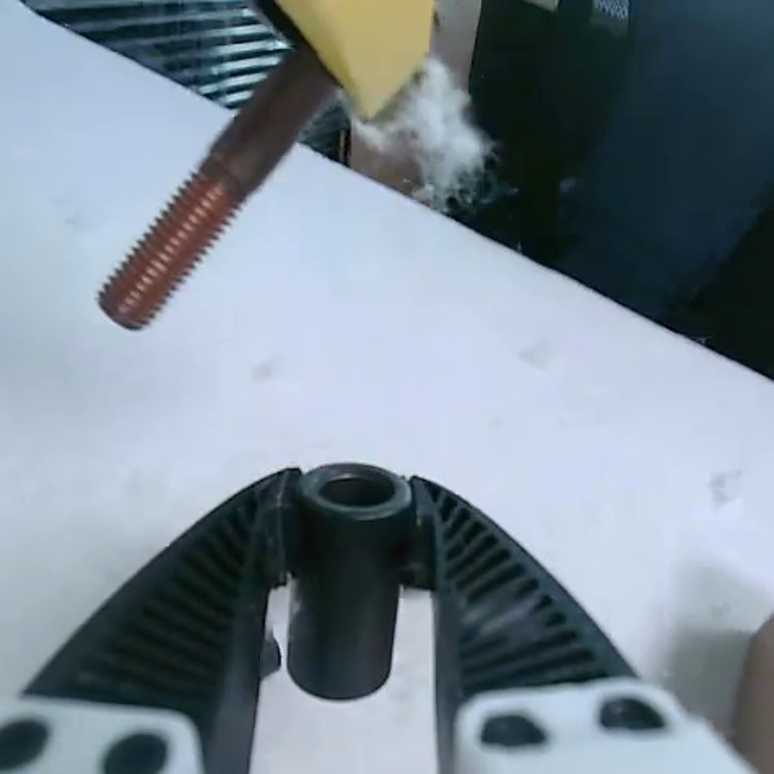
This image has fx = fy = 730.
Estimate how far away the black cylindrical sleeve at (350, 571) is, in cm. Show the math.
True size ~ 4.3 cm
Edges: (340, 698), (359, 466)
Size in pixels = sqrt((359 - 340)**2 + (698 - 466)**2) = 233 px
Distance = focal length * true size / size in pixels = 730 * 4.3 / 233 = 13.5 cm
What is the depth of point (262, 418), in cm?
31.6
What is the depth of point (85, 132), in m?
0.492
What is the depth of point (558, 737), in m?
0.074
